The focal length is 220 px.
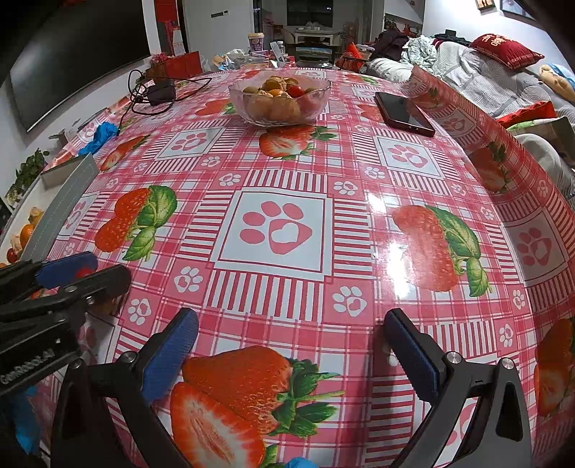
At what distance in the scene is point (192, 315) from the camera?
100mm

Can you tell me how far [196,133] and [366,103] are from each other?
27.1 centimetres

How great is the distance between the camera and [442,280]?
122 mm

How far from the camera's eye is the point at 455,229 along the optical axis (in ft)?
0.481

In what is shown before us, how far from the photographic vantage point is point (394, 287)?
0.399 feet

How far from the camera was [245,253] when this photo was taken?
136mm

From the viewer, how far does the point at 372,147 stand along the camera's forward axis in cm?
21.1

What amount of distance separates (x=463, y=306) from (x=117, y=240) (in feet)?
0.872

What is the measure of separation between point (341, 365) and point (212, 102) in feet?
1.329

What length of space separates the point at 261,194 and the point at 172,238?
7.5 cm

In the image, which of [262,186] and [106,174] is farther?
[106,174]

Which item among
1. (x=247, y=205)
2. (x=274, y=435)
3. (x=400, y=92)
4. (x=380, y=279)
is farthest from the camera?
(x=400, y=92)

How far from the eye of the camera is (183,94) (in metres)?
0.387

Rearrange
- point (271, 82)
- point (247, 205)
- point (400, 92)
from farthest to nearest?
point (400, 92) → point (271, 82) → point (247, 205)

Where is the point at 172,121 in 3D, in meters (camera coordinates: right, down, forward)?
(-0.183, -0.194, 0.271)

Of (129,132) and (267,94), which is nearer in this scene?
(267,94)

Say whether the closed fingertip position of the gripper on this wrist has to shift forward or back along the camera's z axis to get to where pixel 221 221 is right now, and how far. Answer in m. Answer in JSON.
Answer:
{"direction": "forward", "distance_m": 0.022}

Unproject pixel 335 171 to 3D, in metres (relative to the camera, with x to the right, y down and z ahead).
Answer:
(0.040, -0.066, 0.184)

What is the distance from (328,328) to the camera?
110 millimetres

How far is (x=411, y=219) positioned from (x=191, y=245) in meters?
0.163

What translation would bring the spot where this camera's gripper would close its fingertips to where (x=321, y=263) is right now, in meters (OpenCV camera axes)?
(0.018, -0.026, 0.003)

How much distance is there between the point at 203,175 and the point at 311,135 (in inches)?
4.80

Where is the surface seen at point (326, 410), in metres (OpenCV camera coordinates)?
(0.018, 0.079, 0.085)

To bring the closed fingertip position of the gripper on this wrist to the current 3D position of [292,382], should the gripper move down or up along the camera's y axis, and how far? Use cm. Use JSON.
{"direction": "down", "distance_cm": 3.0}

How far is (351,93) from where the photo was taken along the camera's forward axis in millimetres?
331

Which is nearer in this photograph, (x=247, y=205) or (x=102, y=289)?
(x=102, y=289)

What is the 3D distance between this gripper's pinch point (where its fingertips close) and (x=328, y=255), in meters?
0.039
